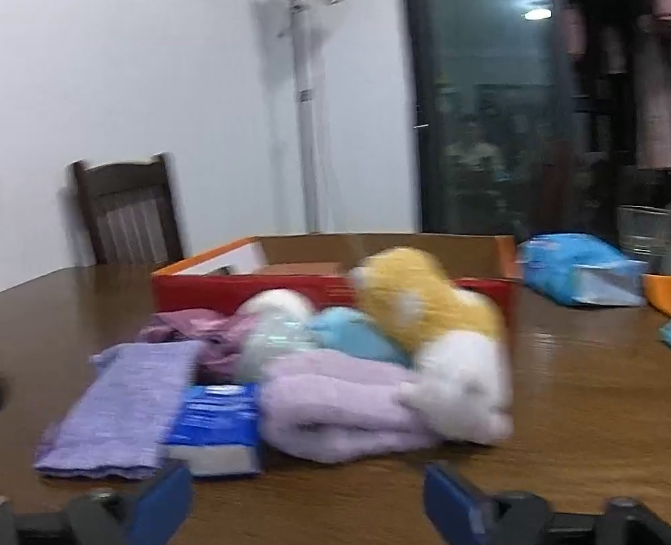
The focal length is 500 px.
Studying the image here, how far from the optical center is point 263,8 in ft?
6.508

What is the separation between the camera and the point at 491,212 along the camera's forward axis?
84.41 inches

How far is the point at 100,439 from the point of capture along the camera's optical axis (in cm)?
27.0

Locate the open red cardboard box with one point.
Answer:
(335,269)

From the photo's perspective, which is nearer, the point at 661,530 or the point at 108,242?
the point at 661,530

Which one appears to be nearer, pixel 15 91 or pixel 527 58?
pixel 15 91

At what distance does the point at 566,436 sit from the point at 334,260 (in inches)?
16.16

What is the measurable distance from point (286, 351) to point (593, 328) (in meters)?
0.323

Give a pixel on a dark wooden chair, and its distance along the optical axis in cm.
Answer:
(128,214), 119.0 cm

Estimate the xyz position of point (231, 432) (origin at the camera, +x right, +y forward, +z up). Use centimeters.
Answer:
(-5.6, 26.1, -8.6)

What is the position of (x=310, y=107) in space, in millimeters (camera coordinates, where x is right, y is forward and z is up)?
(-94, 1970, 671)

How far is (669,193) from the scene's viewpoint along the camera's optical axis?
2.878 m

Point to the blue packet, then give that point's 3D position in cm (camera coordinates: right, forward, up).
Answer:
(213, 424), at (-6.9, 26.8, -8.5)

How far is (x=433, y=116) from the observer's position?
201.7cm

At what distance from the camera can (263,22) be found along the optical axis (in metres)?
2.000

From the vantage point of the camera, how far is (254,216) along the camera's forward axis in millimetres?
2006

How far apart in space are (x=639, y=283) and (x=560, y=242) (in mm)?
111

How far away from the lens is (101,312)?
0.613 meters

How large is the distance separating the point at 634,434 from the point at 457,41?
2.042 m

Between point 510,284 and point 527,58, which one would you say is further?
point 527,58
